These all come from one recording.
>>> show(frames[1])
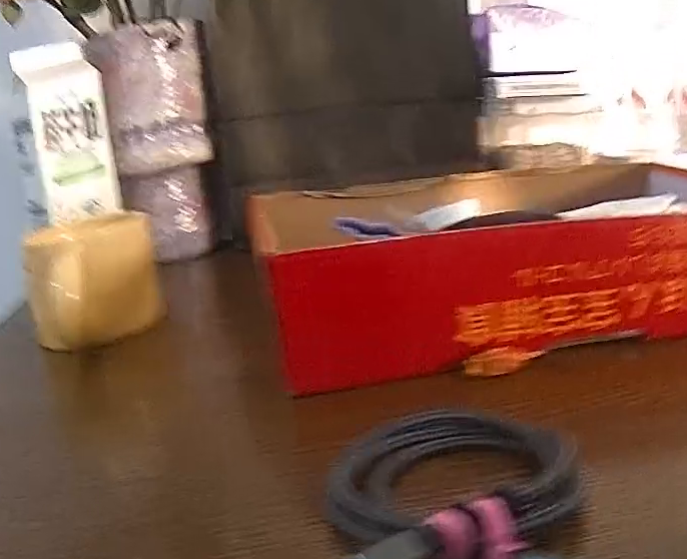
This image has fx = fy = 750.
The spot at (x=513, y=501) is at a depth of 0.217 metres.
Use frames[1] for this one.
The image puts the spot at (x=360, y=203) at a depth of 0.565 metres.
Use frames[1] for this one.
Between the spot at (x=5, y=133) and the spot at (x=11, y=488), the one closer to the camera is the spot at (x=11, y=488).
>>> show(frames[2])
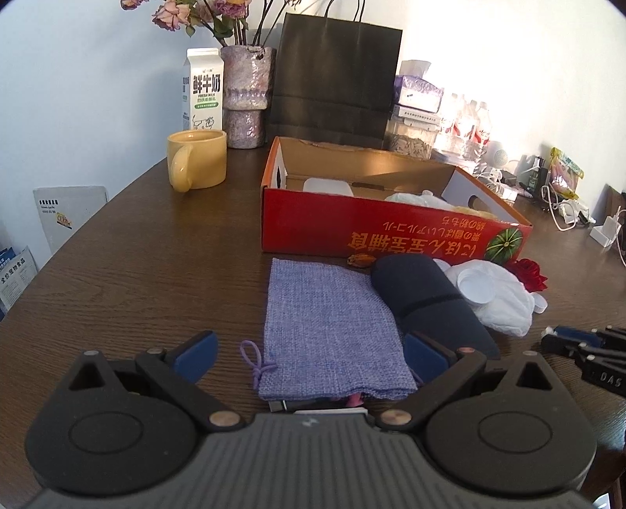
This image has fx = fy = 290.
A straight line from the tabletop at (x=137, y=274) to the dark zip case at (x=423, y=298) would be 0.258 metres long.
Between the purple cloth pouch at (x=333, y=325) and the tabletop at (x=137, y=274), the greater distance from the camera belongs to the tabletop.
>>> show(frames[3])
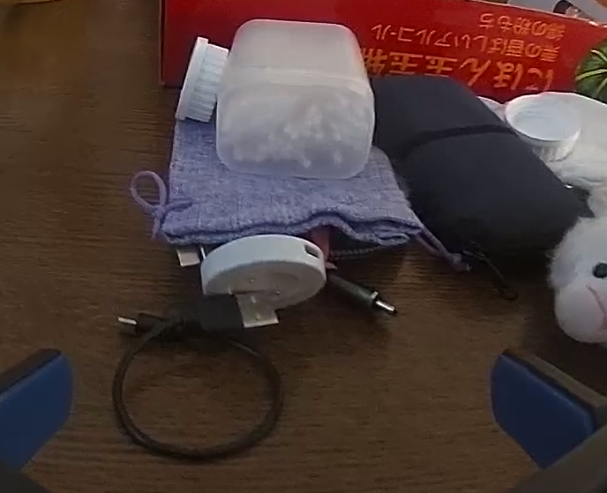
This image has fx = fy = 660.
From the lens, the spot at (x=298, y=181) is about 0.266 metres away.
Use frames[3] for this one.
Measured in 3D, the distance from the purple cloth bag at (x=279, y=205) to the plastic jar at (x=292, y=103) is 0.050 metres.
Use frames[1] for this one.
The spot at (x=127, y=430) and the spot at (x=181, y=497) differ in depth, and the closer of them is the spot at (x=181, y=497).
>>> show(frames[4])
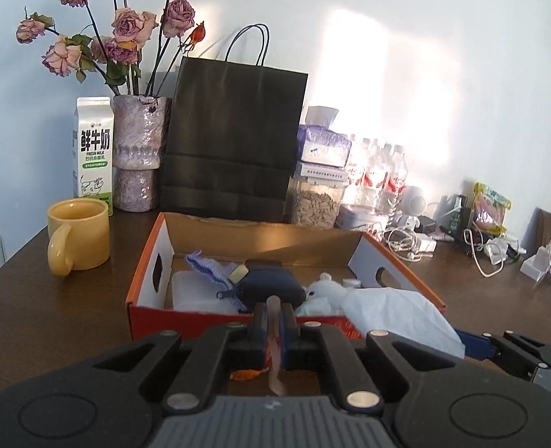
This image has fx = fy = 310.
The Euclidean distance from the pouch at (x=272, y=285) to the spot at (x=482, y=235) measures 0.803 metres.
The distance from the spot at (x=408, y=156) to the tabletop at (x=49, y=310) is 0.841 metres.
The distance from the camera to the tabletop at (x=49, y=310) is 0.275 metres.
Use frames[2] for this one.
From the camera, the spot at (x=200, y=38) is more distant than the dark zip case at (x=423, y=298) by 0.317 metres.
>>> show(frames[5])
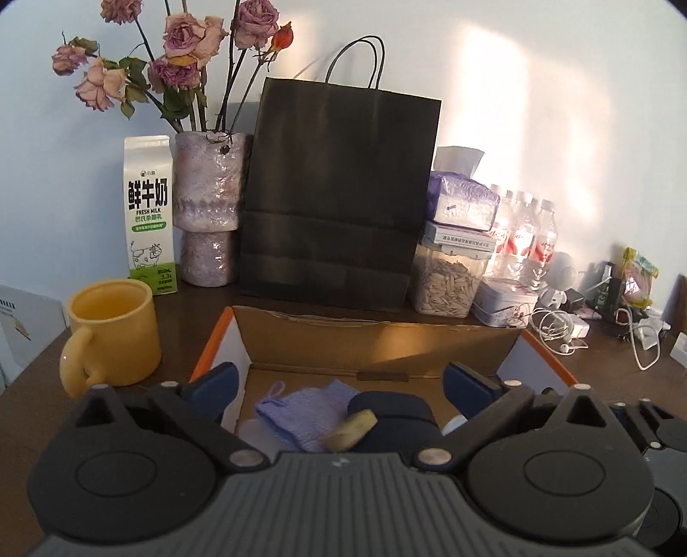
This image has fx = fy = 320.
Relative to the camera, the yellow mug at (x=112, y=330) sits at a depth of 0.228 metres.
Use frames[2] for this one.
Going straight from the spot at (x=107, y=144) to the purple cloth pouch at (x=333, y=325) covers 0.890 metres.
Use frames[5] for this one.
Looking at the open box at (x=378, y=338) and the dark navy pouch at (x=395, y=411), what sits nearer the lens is the dark navy pouch.
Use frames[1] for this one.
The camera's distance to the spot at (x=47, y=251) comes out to 0.474 metres.
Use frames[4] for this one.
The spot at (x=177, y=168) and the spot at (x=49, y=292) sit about 0.353 metres from each other.
